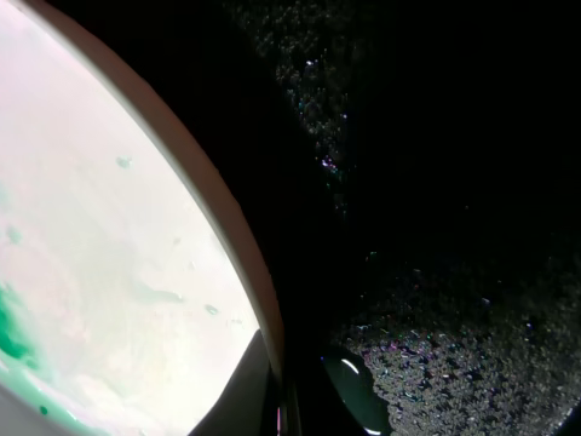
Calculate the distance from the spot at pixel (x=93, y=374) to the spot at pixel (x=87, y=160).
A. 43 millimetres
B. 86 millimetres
B.
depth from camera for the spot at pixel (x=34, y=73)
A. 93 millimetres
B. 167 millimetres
A.
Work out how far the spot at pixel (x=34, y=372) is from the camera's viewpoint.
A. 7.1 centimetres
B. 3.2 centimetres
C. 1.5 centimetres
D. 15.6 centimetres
D.
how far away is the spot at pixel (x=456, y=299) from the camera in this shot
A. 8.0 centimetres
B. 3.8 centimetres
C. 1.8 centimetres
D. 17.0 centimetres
A.
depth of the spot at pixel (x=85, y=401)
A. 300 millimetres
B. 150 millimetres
B.
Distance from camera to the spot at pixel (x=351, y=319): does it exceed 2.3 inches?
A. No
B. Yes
B.
